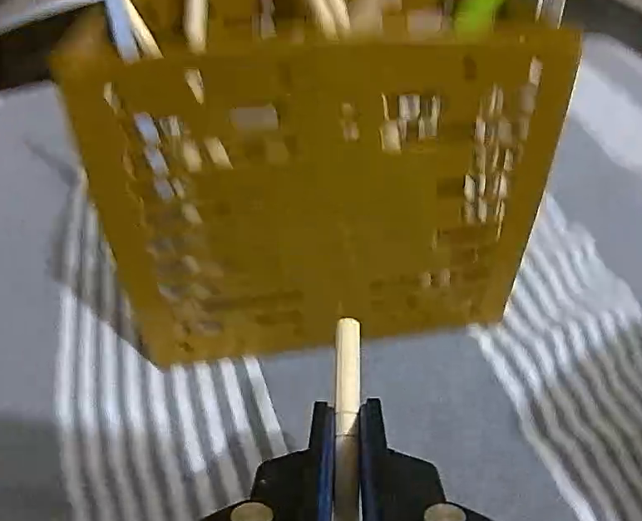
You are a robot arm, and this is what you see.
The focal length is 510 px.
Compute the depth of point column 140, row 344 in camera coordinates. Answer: Approx. 0.21 m.
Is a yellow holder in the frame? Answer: Yes.
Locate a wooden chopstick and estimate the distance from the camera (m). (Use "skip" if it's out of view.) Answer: column 344, row 512, 0.10 m
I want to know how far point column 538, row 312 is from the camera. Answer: Approx. 0.23 m.
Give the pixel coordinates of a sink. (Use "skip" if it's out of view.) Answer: skip
